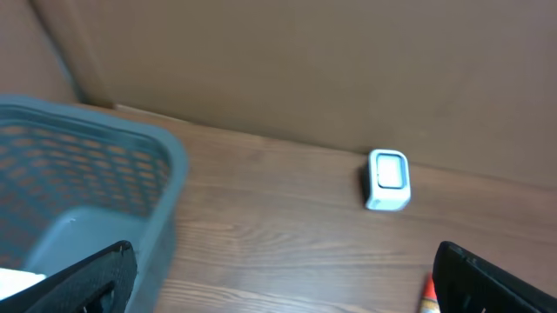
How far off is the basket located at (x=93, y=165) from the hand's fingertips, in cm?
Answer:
43.3 centimeters
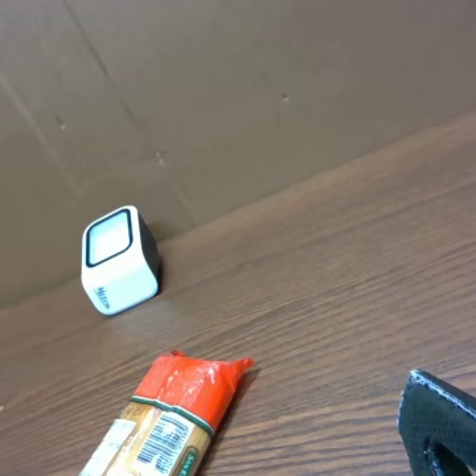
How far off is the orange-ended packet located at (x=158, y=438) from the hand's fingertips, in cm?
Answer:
22.8 centimeters
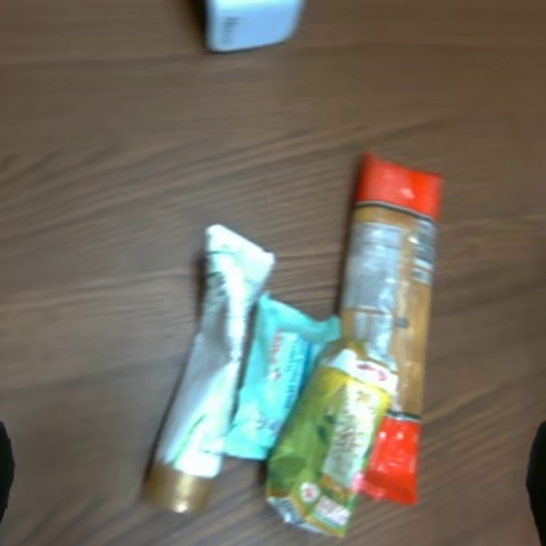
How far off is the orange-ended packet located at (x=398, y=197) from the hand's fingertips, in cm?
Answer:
39.1 centimeters
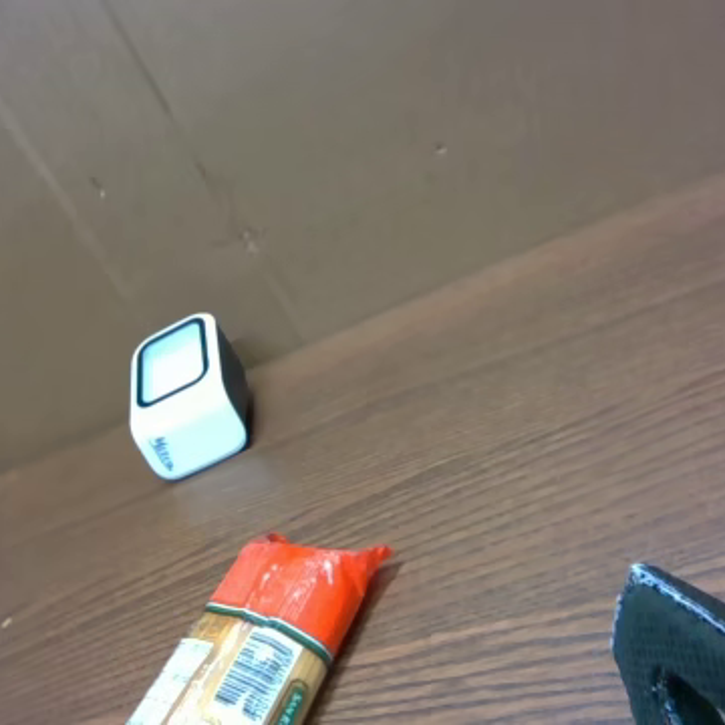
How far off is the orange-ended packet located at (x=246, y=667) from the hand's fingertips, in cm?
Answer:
22.8 centimeters
